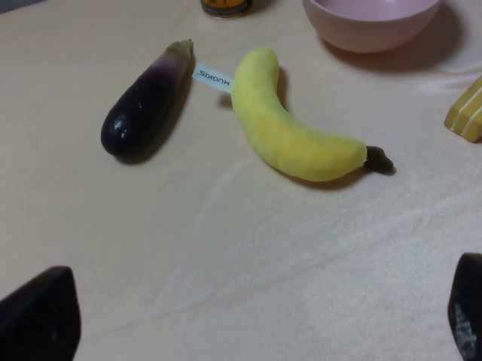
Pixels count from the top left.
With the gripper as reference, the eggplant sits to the left.
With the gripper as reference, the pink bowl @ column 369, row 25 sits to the right.
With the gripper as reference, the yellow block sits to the right.
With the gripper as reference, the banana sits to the right.
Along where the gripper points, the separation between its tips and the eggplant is 13 inches.
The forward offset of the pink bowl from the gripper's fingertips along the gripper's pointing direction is 14 inches.
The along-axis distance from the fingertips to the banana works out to 11 inches.
